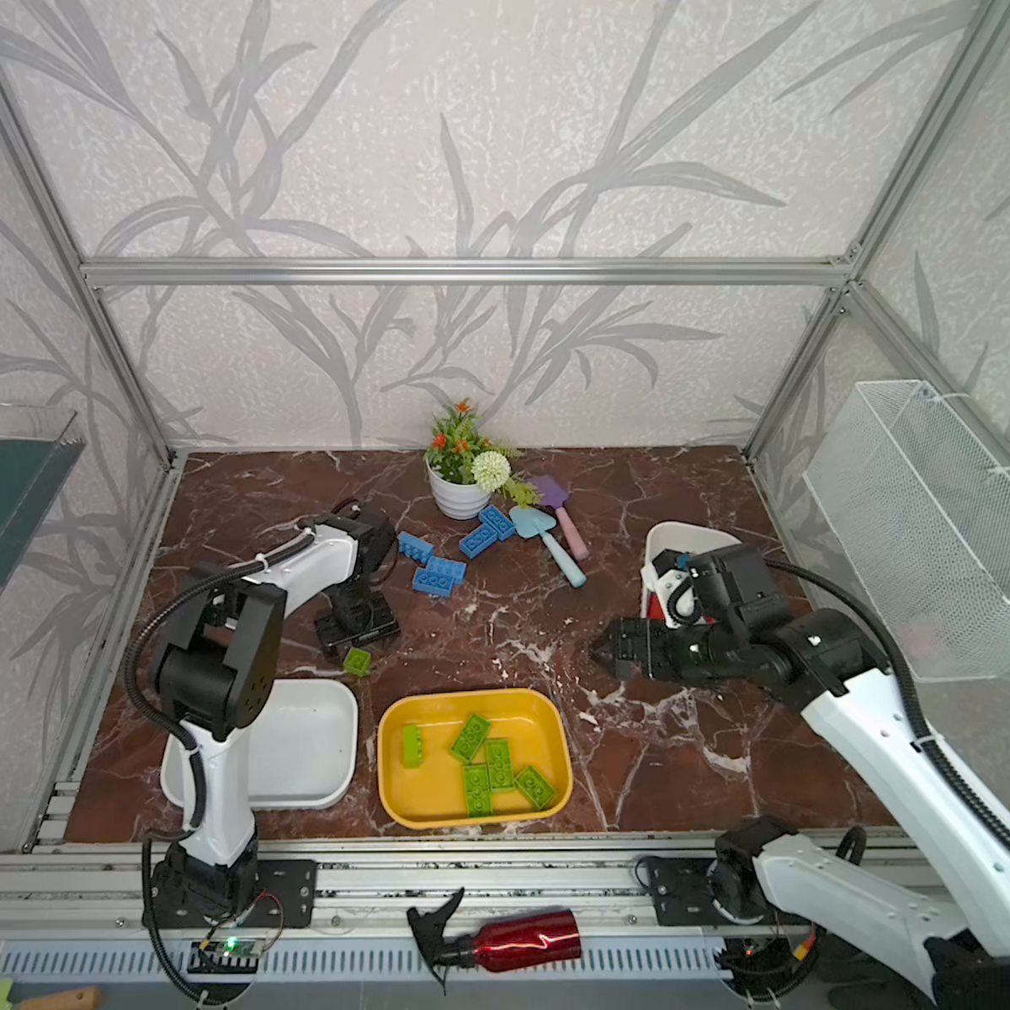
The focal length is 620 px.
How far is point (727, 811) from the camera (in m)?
0.814
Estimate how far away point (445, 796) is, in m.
0.816
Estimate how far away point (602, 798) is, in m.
0.823
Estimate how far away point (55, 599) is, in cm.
93.5
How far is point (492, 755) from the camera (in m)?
0.833
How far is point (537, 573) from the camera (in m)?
1.050
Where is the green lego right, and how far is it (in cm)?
(467, 741), 85.1 cm
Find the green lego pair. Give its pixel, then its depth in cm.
(531, 782), 81.5 cm
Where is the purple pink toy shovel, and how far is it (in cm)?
(551, 492), 116.2 cm
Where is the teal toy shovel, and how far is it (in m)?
(528, 523), 1.097 m
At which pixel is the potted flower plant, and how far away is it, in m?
(467, 470), 1.013 m
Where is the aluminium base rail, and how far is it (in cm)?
(365, 890), 76.5 cm
